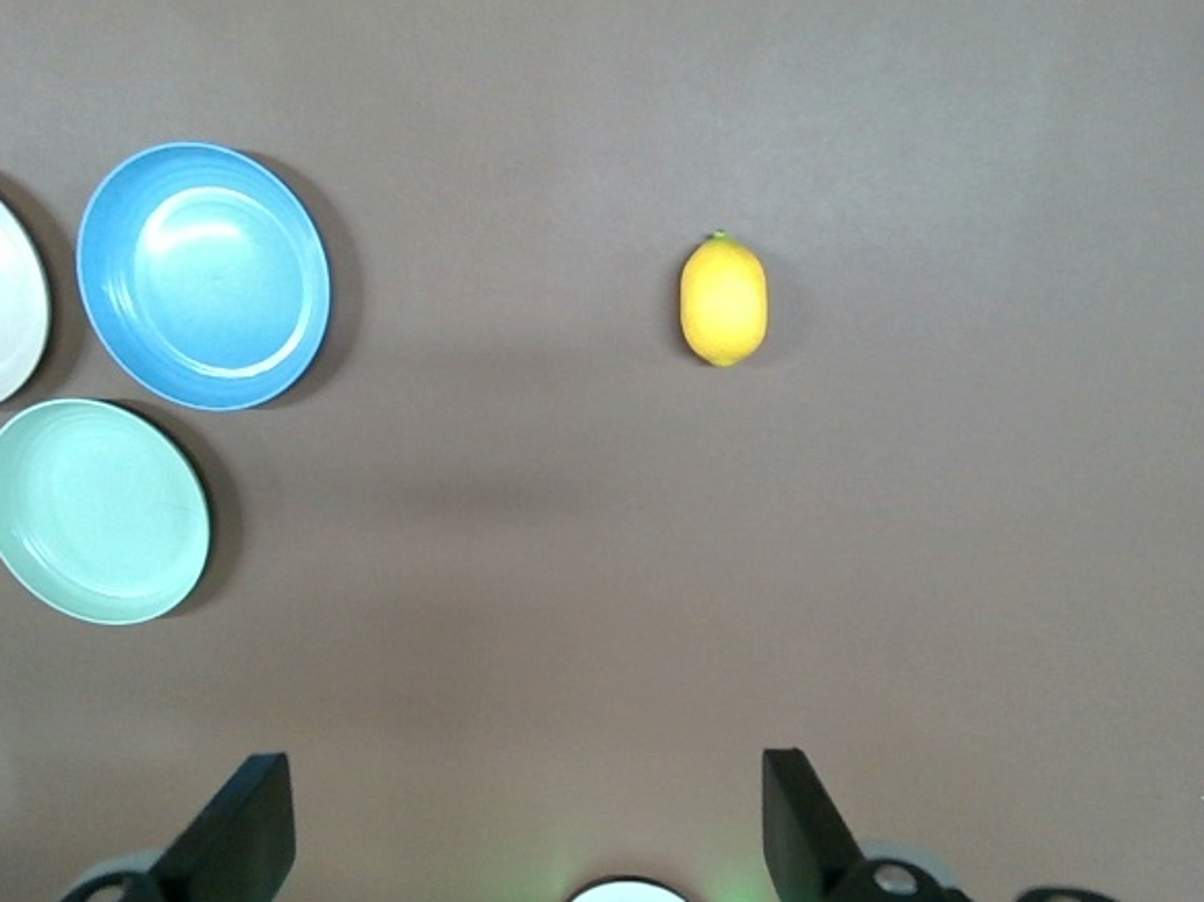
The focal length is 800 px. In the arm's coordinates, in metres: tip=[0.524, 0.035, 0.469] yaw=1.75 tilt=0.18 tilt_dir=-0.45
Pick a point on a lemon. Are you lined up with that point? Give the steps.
Lemon: pixel (723, 292)
Where the gripper would land: (628, 389)
Gap right in the image ≈ 0.065 m
Gap up in the image ≈ 0.075 m
Image right, in the arm's axes = (cos(yaw), sin(yaw)) = (cos(1.75), sin(1.75)) = (-0.178, 0.984)
Image up, in the arm's axes = (-sin(yaw), cos(yaw)) = (-0.984, -0.178)
Move = gap right × image right + gap up × image up = 0.065 × (-0.178, 0.984) + 0.075 × (-0.984, -0.178) = (-0.085, 0.051) m
New position = tip + move = (0.524, 0.035) + (-0.085, 0.051) = (0.439, 0.086) m
Distance to move = √((-0.085)² + 0.051²) = 0.099 m
Lined up (within 0.02 m)? 0.099 ≥ 0.02, so no
